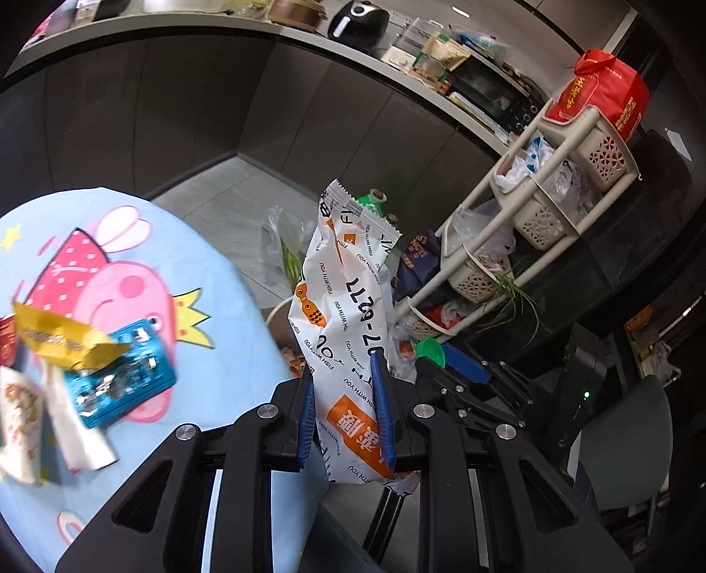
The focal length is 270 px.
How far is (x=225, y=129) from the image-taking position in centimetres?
104.4

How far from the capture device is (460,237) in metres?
0.792

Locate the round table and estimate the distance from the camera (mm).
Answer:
(212, 282), 242 mm

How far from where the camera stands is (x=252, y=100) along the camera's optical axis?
3.401 ft

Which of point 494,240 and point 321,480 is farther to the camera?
point 494,240

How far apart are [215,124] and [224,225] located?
50.5cm

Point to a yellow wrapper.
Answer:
(61, 339)

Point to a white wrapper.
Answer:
(70, 432)

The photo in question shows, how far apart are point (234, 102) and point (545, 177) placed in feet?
4.128

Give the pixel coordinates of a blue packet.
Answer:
[123, 379]

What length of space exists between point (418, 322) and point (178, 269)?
829 mm

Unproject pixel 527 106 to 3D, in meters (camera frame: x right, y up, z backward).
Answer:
(0.837, 0.881, -0.800)

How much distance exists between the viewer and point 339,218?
0.119m

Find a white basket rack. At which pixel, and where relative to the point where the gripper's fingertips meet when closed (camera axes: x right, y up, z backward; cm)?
[529,211], offset (46.5, 25.0, -41.9)

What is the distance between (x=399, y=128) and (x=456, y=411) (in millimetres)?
1113

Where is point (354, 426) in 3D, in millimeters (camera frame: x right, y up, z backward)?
(3, -53, -100)

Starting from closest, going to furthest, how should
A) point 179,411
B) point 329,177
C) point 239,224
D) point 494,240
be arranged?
point 179,411 → point 494,240 → point 239,224 → point 329,177

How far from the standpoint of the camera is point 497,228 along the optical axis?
0.617 m

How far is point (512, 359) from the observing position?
24.31 inches

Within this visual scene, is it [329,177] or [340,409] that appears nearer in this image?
[340,409]

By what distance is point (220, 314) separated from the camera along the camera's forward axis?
9.02 inches

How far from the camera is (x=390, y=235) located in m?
0.131
